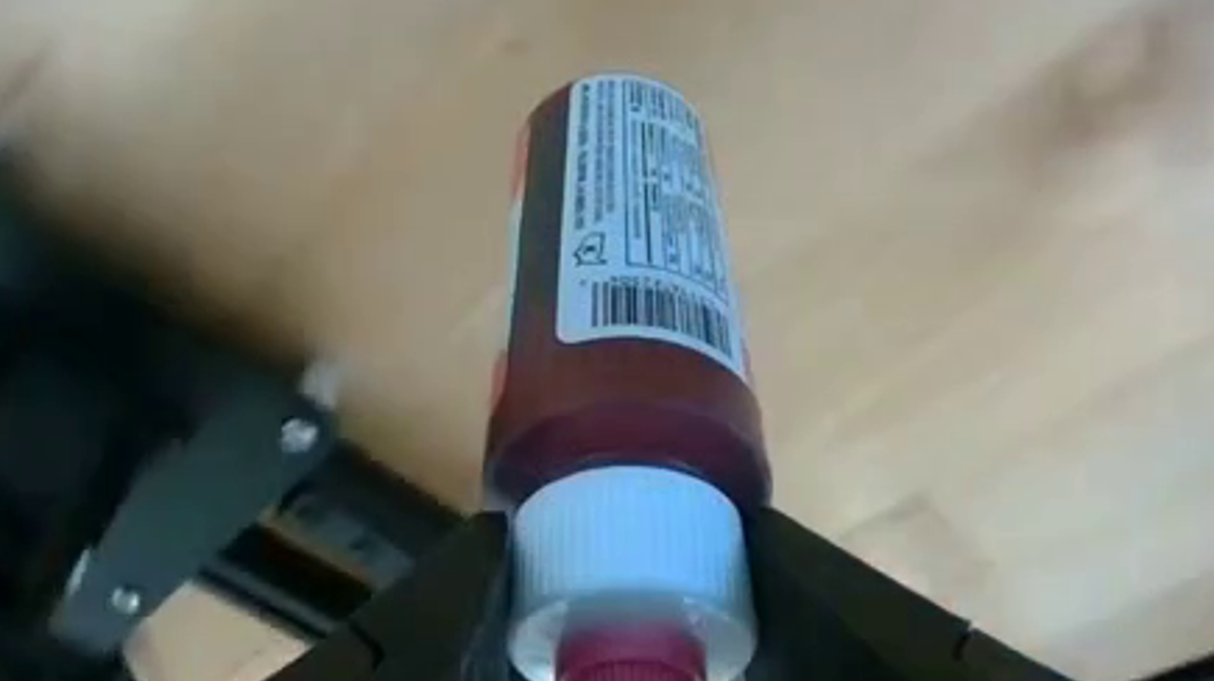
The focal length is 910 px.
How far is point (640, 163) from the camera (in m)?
0.131
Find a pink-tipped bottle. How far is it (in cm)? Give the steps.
Position in the image: (626, 453)
Endpoints: (492, 498), (765, 462)
Apparent span = sqrt((765 - 492)**2 + (498 - 462)**2) = 275 px
Physical span ~ 3.2 cm
Distance = focal length * physical span / apparent span = 910 * 3.2 / 275 = 10.6 cm
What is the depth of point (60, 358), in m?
0.214
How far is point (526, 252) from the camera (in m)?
0.127
